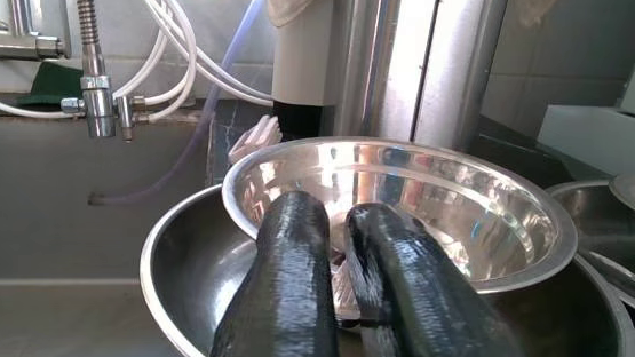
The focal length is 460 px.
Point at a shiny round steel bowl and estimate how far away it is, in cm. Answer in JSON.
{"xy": [506, 235], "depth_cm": 19.8}
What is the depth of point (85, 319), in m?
0.529
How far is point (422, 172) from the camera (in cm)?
26.2
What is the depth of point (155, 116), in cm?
41.2
